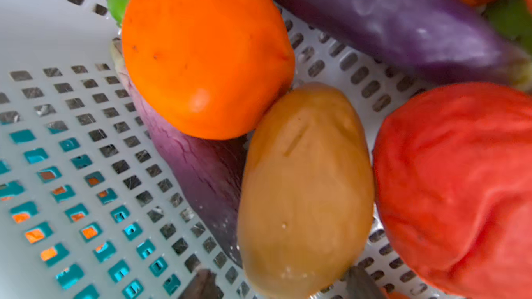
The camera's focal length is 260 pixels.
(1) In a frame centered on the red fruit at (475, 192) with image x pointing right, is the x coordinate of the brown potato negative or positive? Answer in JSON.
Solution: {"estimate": "negative"}
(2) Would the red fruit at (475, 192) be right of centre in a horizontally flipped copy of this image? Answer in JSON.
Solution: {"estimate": "no"}
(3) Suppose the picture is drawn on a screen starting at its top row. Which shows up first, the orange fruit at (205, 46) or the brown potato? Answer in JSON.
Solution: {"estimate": "the orange fruit"}
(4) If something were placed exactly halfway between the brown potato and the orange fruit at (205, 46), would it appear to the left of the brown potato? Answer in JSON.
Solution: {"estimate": "yes"}
